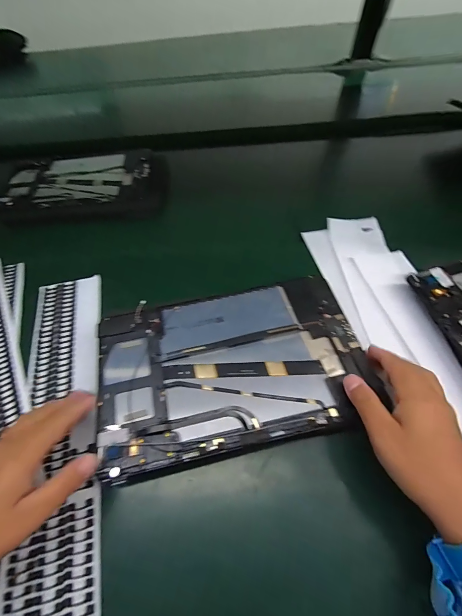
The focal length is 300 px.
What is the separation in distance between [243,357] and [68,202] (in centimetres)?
37.2

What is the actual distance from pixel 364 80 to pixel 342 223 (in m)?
0.65

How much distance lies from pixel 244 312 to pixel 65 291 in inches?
8.78

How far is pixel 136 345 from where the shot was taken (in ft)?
0.93

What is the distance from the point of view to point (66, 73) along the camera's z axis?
107.2 centimetres

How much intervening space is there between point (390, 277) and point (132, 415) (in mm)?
310

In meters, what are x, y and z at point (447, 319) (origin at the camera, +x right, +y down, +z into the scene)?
(0.207, 0.012, 0.303)

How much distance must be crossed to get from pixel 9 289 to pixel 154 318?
0.692 ft

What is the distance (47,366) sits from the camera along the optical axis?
299 millimetres

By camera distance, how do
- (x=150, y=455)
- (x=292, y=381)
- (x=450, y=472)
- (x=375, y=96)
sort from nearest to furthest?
(x=450, y=472) → (x=150, y=455) → (x=292, y=381) → (x=375, y=96)

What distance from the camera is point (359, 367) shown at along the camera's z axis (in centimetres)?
26.9

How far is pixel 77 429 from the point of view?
0.26m

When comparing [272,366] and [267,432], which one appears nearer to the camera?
[267,432]

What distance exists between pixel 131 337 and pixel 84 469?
120 millimetres

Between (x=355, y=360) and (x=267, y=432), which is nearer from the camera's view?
(x=267, y=432)

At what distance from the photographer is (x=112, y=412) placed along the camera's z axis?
24.7cm

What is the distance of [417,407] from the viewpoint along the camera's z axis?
21.1 cm

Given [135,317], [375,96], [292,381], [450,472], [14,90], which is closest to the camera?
[450,472]

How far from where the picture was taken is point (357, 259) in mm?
374

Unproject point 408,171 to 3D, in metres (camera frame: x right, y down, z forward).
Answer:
(0.447, -0.346, 0.795)

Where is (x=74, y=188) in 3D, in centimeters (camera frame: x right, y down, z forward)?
(-25.1, -19.0, 46.0)

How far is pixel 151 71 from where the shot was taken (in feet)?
4.04
